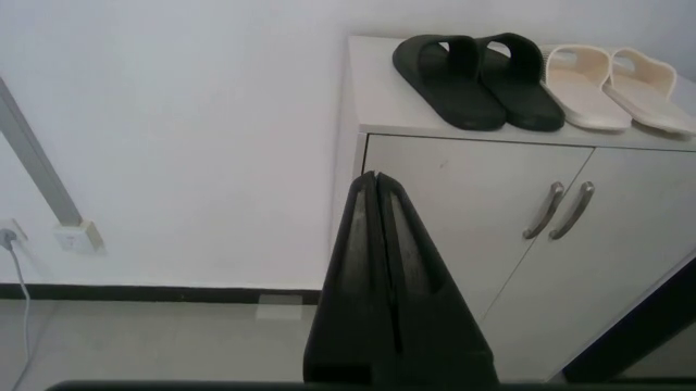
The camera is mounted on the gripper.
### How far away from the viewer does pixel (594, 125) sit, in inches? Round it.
approx. 17 inches

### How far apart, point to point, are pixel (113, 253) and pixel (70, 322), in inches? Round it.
approx. 11 inches

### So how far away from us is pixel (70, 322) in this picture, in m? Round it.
approx. 1.01 meters

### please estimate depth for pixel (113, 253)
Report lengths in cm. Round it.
approx. 93 centimeters

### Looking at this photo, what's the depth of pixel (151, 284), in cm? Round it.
approx. 103 centimeters

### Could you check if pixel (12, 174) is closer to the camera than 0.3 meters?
nope

